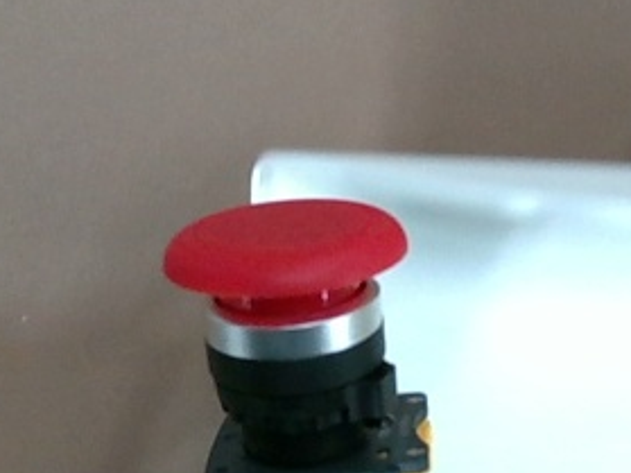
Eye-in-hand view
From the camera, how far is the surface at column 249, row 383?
Roughly 143 mm.
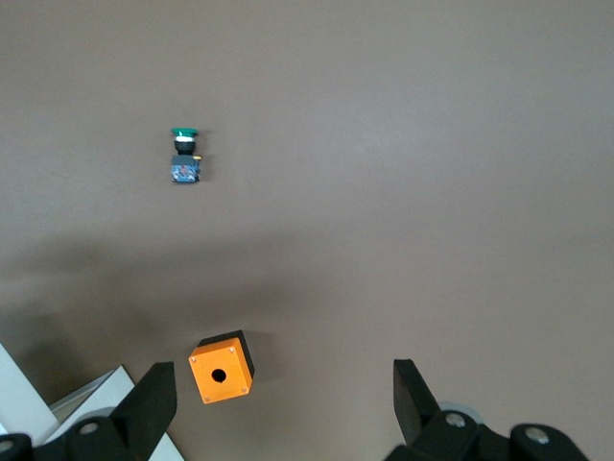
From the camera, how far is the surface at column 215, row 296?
Roughly 599 mm.
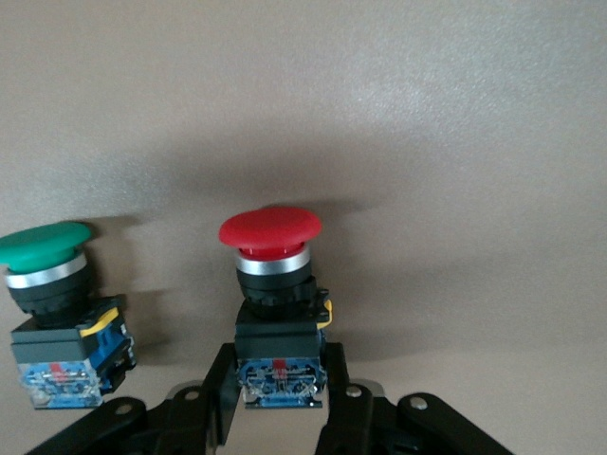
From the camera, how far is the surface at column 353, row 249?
Roughly 158 mm.
